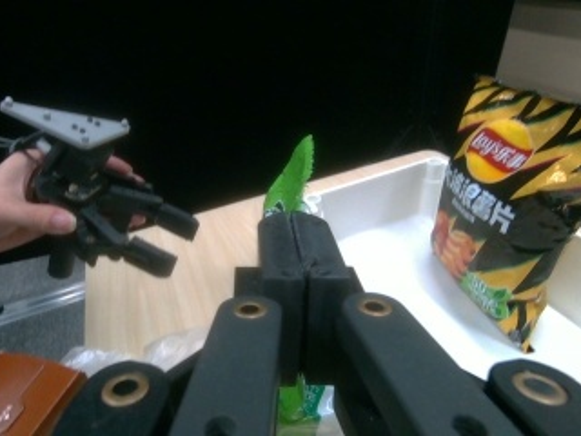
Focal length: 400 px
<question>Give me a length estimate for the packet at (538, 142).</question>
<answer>18.0 cm</answer>
